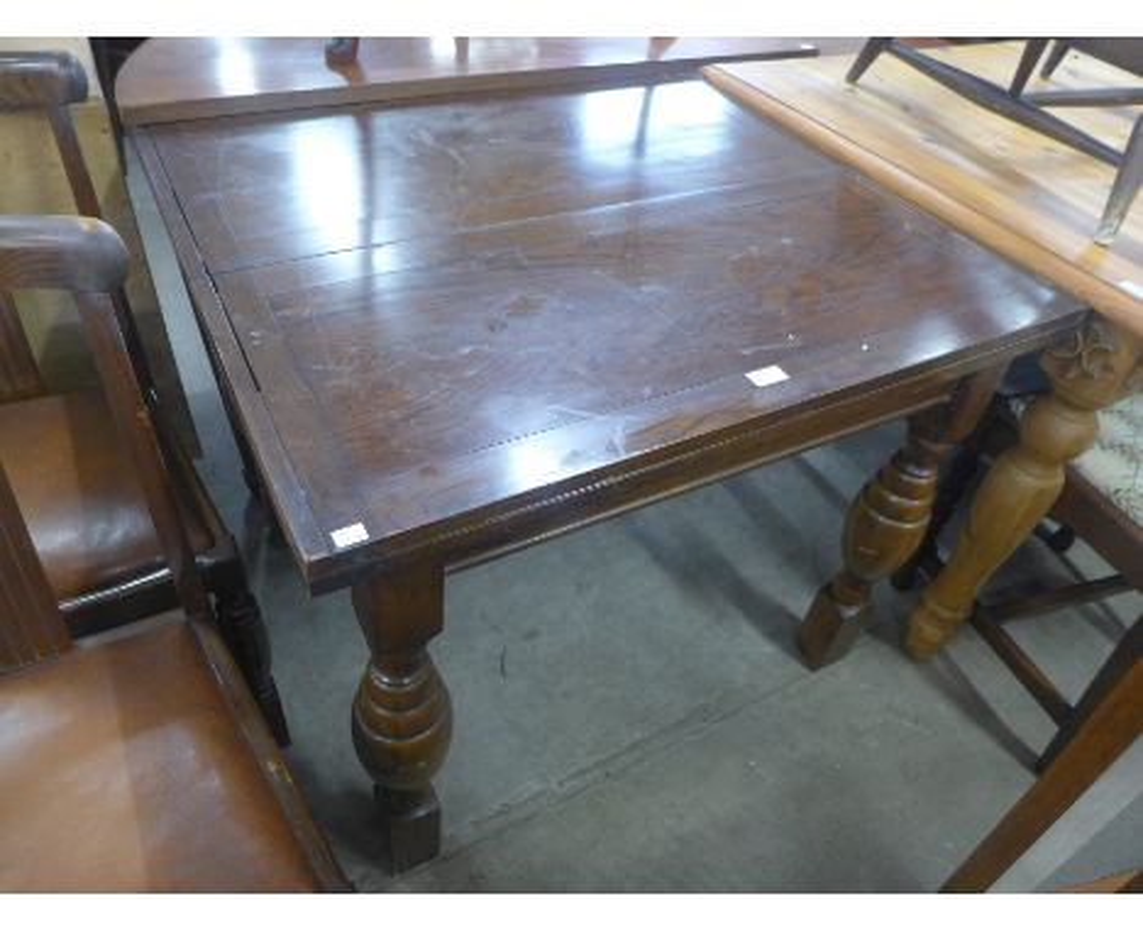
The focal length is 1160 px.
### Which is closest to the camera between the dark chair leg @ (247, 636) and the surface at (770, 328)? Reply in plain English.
Of the dark chair leg @ (247, 636) and the surface at (770, 328), the shallower in depth is the surface at (770, 328).

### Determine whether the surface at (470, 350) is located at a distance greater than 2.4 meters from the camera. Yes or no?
No

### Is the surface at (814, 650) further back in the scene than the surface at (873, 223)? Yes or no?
Yes

